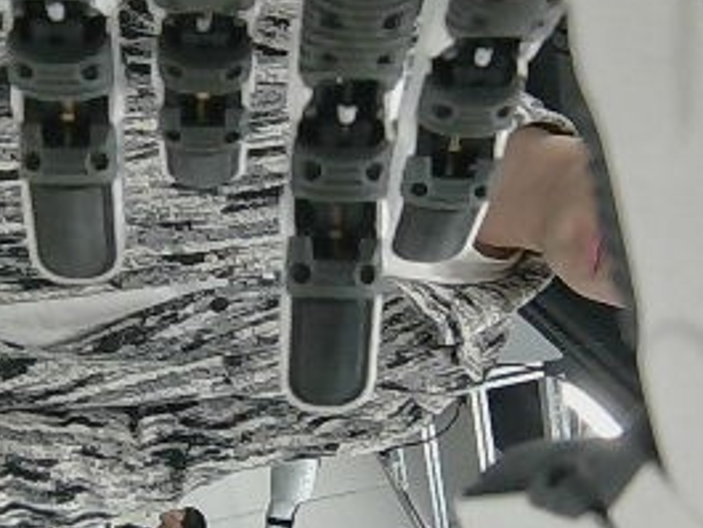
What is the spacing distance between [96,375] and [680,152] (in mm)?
1060

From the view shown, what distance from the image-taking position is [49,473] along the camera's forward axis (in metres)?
1.083

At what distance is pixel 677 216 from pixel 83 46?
0.352ft

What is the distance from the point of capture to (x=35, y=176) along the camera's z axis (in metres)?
0.198

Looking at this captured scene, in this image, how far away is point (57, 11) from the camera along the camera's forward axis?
17.2 centimetres

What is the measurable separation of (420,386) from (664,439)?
3.549 ft

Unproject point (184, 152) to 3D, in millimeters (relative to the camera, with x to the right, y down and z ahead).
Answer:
(-30, -20, 215)

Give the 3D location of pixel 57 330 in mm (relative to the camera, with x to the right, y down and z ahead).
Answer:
(-275, 62, 1124)

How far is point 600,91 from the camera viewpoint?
0.093 meters

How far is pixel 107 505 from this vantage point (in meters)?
1.125

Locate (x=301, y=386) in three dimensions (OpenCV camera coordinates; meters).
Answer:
(-0.009, 0.022, 0.223)

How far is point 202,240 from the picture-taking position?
1.124 meters

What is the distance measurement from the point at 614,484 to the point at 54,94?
10.1 centimetres

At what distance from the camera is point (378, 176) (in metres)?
0.195

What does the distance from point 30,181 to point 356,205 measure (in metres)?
0.054

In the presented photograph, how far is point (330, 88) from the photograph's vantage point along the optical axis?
190mm

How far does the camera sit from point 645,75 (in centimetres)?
9.0
